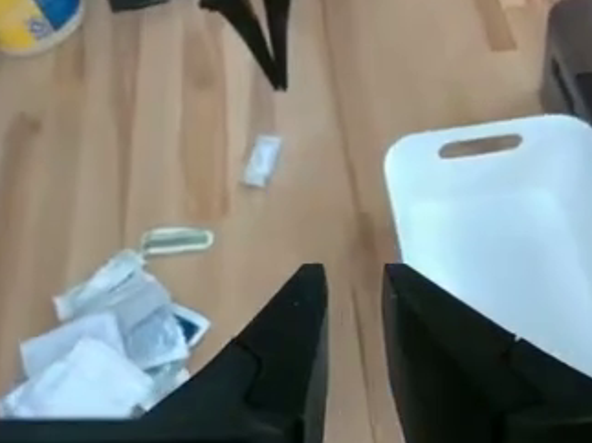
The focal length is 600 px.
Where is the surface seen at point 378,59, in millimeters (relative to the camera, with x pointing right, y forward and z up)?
(75, 537, 148)

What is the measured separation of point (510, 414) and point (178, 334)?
38.4cm

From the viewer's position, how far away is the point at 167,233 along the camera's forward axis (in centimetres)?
47.9

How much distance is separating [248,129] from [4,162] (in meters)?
0.225

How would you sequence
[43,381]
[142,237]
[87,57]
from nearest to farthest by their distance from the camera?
1. [43,381]
2. [142,237]
3. [87,57]

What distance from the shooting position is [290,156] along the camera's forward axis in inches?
19.67

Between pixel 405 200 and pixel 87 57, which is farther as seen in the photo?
pixel 87 57

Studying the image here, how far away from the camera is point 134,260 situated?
0.470 m

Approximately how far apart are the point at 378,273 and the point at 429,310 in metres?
0.357

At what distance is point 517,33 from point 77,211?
41.7cm

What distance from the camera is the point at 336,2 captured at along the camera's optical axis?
0.579 m

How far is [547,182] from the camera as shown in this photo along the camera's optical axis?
1.403 feet

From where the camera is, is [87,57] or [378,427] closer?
[378,427]

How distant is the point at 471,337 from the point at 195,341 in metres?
0.372

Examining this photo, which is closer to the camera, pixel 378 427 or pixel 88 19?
pixel 378 427

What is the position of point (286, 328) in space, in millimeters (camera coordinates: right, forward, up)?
(-1, 79, -14)

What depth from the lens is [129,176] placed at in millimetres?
514

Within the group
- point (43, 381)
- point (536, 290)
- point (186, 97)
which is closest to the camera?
point (43, 381)

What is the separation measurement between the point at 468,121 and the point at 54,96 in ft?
1.274

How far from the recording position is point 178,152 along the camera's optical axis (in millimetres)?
519

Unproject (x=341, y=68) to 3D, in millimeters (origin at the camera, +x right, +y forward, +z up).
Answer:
(42, 537, 140)

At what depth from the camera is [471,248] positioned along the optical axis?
43.2 cm

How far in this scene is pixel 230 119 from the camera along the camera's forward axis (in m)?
0.528
